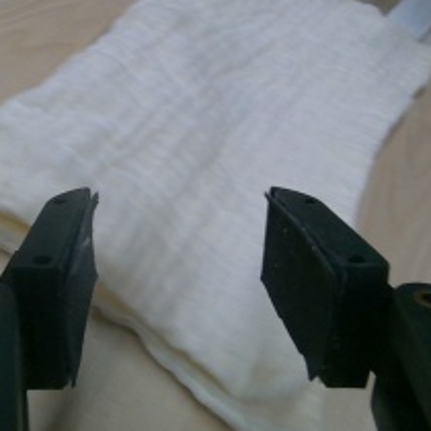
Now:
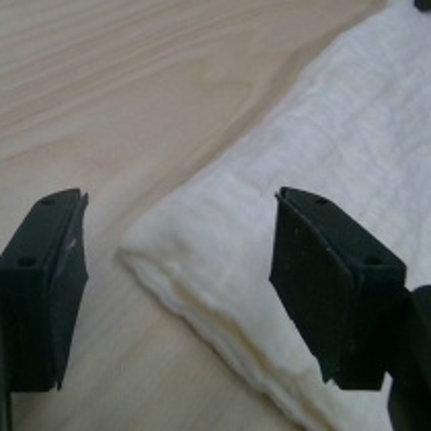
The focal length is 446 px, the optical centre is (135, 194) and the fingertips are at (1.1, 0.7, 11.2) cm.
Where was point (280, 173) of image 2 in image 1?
[63, 92]
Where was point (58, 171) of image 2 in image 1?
out of view
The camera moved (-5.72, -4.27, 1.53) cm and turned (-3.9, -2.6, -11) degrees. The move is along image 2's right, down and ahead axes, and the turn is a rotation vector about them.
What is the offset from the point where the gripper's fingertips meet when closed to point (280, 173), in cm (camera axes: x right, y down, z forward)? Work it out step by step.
Same point in image 1: (63, 92)
Lens distortion: small
Without the rotation = (63, 92) rotated by (3.9, 2.6, 11) degrees = (106, 50)
Parallax in x = 106 - 280 = -174 px
Pixels from centre = 106 - 135 = -29 px
Depth = (focal length · move right - pixels from centre · move ahead) / parallax = (446 · (-5.72) - (-29) · 1.53) / (-174) = (-2551.12 - (-44.37)) / (-174) = -2506.75 / (-174) = 14.4 cm
Right of the camera = (x - centre x) · depth / focal length = (280 - 135) · 14.4 / 446 = 4.7 cm
Down from the camera = (y - centre y) · depth / focal length = (173 - 194) · 14.4 / 446 = -0.7 cm
Offset = (right, down, depth) - fingertips = (4.7, -0.7, 14.4) - (1.1, 0.7, 11.2) = (3.6, -1.4, 3.2) cm
If I closed now, would that point be between the fingertips? no
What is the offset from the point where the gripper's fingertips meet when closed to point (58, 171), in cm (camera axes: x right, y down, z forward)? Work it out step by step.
Same point in image 1: out of view, so can't triangulate
Depth by eye ≈ 14.3 cm
Right of the camera = (x - centre x) · depth / focal length = (58 - 135) · 14.3 / 446 = -2.5 cm
Down from the camera = (y - centre y) · depth / focal length = (171 - 194) · 14.3 / 446 = -0.7 cm
Offset = (right, down, depth) - fingertips = (-2.5, -0.7, 14.3) - (1.1, 0.7, 11.2) = (-3.6, -1.4, 3.1) cm
If I closed now, would that point be between the fingertips? no
